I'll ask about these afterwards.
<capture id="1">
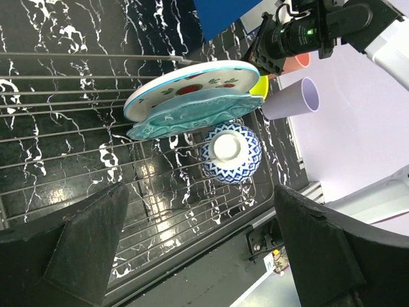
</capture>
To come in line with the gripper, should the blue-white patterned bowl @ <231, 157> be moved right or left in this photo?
Left
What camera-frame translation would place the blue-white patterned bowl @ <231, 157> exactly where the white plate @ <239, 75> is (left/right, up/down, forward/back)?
0.6 cm right, then 11.9 cm up, then 5.7 cm back
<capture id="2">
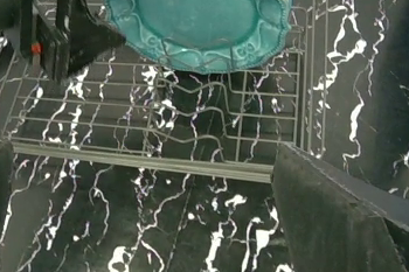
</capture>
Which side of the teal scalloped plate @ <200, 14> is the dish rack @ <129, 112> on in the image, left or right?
Left
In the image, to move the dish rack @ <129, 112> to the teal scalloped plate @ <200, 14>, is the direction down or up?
Up
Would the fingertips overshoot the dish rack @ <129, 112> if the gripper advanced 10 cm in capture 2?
No
